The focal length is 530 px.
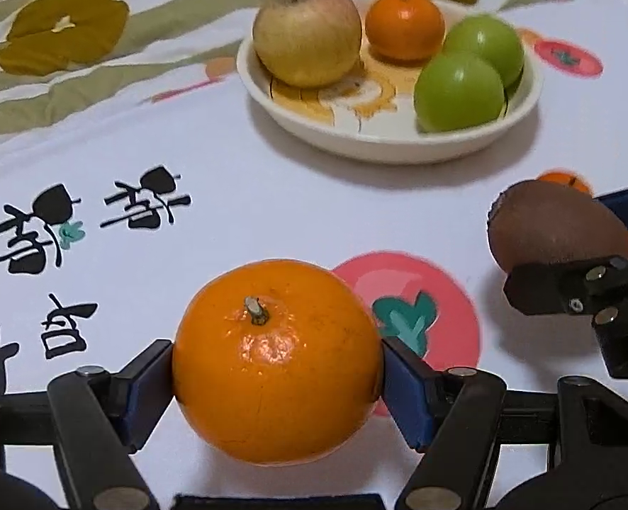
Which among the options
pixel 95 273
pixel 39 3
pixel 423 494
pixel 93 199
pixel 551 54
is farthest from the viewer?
pixel 39 3

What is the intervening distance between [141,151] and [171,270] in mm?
105

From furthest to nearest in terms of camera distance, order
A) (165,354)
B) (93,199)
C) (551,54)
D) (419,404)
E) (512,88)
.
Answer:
1. (551,54)
2. (512,88)
3. (93,199)
4. (165,354)
5. (419,404)

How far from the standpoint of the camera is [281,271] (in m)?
0.14

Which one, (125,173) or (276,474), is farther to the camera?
(125,173)

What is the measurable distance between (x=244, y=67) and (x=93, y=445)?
0.923 ft

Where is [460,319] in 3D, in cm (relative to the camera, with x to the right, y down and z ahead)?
(6.7, 3.0, 23.5)

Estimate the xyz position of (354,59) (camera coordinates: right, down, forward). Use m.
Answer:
(0.028, -0.128, 0.331)

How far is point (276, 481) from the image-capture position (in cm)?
18.9

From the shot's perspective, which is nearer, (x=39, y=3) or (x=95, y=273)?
(x=95, y=273)

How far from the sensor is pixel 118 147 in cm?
32.6

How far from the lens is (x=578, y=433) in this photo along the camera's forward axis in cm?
7.8

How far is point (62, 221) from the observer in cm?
28.2

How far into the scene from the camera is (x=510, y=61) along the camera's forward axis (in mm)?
307

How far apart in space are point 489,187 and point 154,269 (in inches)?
7.40

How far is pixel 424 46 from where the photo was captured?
35.0 centimetres

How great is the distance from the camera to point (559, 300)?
0.17 m

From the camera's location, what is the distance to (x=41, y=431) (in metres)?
0.09

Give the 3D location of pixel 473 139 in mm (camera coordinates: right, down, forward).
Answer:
(85, -60, 266)

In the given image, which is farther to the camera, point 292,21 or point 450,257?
point 292,21

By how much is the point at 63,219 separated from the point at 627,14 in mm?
547

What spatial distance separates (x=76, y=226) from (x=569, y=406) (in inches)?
10.56

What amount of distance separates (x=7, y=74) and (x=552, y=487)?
0.94 meters
